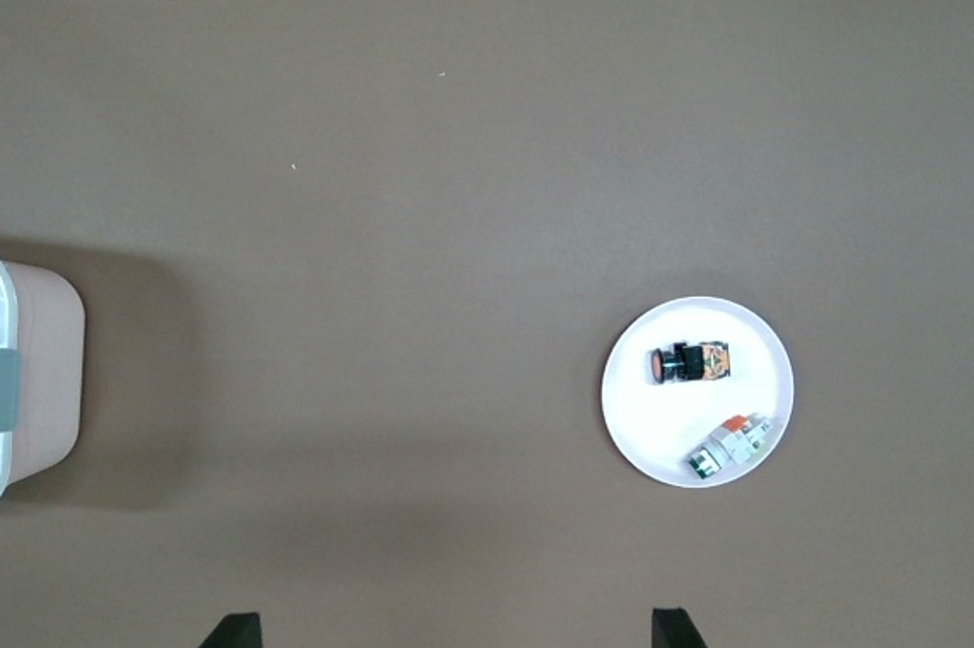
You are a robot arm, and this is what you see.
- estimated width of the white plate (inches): 7.2
